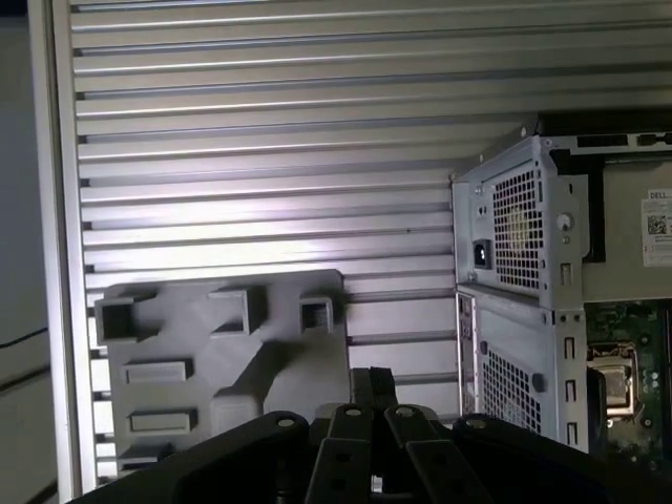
When the tray at x=209, y=347 and the spot at pixel x=213, y=418 are compared by distance to the camera, the closer is the spot at pixel x=213, y=418.
Measured from the camera, the spot at pixel x=246, y=74 is 37.6 centimeters away.
The spot at pixel x=171, y=42 lies at roughly 37.6 centimeters from the camera.
Straight-line distance, the spot at pixel x=401, y=293 to the tray at x=209, y=347: 18.1 centimeters.
